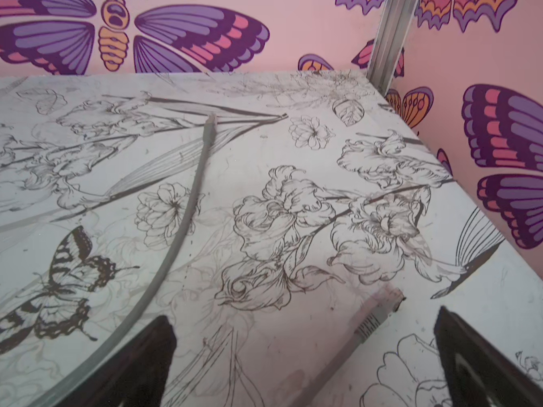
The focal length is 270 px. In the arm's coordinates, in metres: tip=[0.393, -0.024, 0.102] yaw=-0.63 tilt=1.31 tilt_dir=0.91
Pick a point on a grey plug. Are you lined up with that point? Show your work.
Grey plug: pixel (379, 314)
Going straight down, the gripper lands at: (287, 397)
Error right in the image ≈ 0.058 m
Error up in the image ≈ 0.039 m
Image right, in the arm's axes = (cos(yaw), sin(yaw)) = (cos(-0.63), sin(-0.63)) = (0.808, -0.589)
Image up, in the arm's axes = (-sin(yaw), cos(yaw)) = (0.589, 0.808)
Move = error right × image right + error up × image up = 0.058 × (0.808, -0.589) + 0.039 × (0.589, 0.808) = (0.070, -0.003) m
Goal = tip + move = (0.393, -0.024) + (0.070, -0.003) = (0.463, -0.027) m
Distance to move = √(0.070² + (-0.003)²) = 0.070 m
Lined up (within 0.02 m)? 0.070 ≥ 0.02, so no
